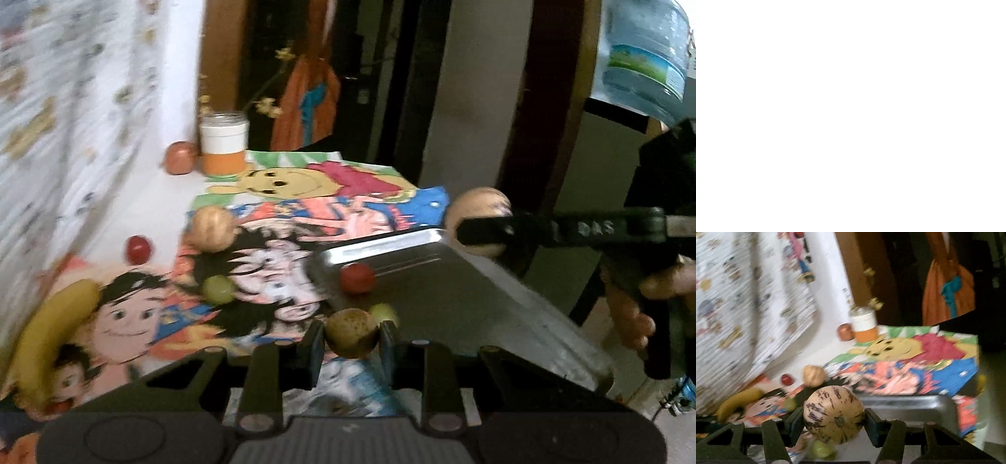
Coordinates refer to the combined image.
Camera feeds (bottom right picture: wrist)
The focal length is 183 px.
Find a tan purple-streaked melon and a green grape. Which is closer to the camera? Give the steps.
Tan purple-streaked melon: at (833, 413), depth ≈ 11.9 cm
Green grape: at (822, 450), depth ≈ 22.4 cm
Comparison: 11.9 < 22.4
Closer: tan purple-streaked melon
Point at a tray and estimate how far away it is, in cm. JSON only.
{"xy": [917, 405], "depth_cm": 25.7}
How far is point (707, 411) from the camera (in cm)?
35.3
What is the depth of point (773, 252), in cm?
41.8
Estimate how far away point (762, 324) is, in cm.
45.1
